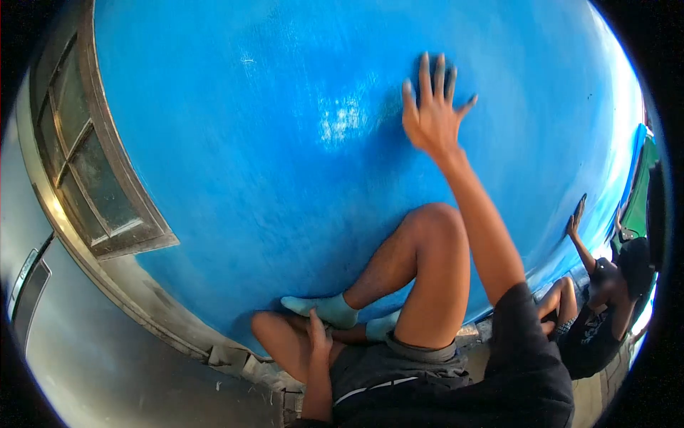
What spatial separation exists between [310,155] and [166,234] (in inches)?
18.42

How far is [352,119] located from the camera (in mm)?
334

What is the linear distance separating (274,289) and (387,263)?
1.134ft

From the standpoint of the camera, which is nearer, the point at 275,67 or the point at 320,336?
the point at 275,67

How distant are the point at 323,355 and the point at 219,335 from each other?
0.75 meters

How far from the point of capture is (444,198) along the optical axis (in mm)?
418

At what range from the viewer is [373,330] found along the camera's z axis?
0.56 meters

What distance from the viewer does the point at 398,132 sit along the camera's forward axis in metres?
0.34

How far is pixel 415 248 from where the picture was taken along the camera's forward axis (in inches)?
15.70

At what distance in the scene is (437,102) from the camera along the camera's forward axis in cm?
28.2

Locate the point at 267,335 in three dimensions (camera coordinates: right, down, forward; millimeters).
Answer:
(-190, 366, 581)

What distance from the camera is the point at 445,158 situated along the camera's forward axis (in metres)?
0.28

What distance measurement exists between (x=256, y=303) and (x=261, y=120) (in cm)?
58.2

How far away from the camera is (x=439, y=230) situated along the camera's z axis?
34.2cm

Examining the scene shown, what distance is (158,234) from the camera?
1.610 feet

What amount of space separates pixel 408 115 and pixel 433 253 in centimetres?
23.6

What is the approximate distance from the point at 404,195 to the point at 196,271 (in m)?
0.63

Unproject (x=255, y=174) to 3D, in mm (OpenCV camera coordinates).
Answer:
(-140, -79, 393)

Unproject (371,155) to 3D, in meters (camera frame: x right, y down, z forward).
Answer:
(0.073, -0.107, 0.375)
